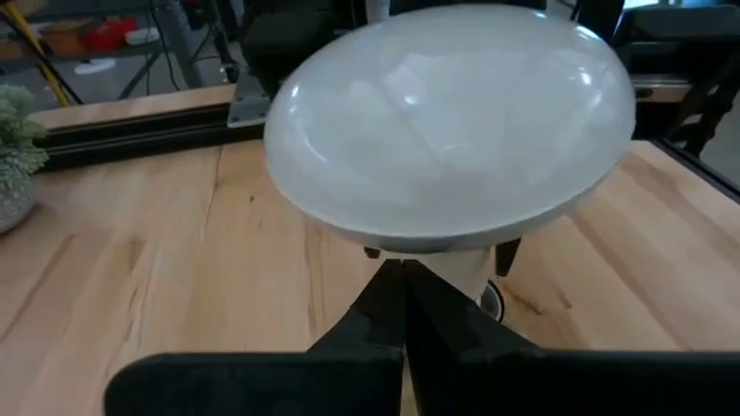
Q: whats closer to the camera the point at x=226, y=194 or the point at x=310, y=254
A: point at x=310, y=254
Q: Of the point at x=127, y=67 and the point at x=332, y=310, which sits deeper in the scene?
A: point at x=127, y=67
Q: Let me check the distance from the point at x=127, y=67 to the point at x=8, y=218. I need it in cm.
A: 297.7
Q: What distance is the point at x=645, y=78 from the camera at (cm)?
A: 13.9
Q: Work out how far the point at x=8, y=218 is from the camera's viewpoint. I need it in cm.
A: 34.4
